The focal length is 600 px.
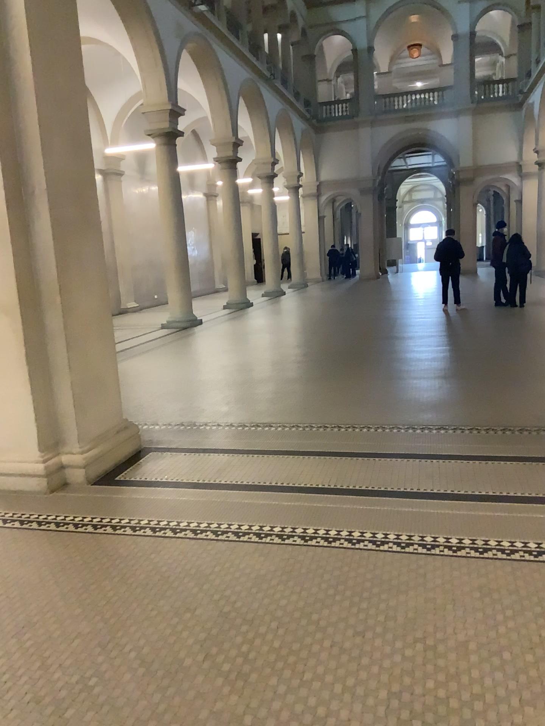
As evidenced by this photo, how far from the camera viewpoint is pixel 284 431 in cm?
498

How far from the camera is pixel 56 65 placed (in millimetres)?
4027

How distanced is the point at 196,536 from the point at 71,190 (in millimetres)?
2512

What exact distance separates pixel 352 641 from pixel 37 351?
9.35 ft

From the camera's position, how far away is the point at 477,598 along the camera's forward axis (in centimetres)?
257

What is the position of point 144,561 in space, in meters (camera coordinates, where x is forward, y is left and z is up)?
(3.08, 0.65, -1.06)

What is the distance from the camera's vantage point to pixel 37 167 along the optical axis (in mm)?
3992

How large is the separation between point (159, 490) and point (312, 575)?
1535mm

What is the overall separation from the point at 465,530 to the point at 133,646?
5.83 ft

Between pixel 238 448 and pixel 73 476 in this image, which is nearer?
pixel 73 476

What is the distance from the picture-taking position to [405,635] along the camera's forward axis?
2.37m

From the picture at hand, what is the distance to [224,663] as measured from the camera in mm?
2275

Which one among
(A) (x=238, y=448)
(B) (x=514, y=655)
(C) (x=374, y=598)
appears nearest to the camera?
(B) (x=514, y=655)

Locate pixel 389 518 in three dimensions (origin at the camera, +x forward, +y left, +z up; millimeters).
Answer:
(3377, -660, -921)

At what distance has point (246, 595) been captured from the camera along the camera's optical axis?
2.71m

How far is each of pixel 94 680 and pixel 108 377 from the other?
2.82 m

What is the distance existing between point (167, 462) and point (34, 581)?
168 cm

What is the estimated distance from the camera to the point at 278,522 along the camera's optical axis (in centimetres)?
345

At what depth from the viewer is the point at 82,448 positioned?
4359 mm

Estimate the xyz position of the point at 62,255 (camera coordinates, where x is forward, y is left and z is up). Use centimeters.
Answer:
(414, 144, 69)

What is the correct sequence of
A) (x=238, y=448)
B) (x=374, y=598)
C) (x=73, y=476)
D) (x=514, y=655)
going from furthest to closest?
(x=238, y=448), (x=73, y=476), (x=374, y=598), (x=514, y=655)

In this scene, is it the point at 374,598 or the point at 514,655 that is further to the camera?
the point at 374,598
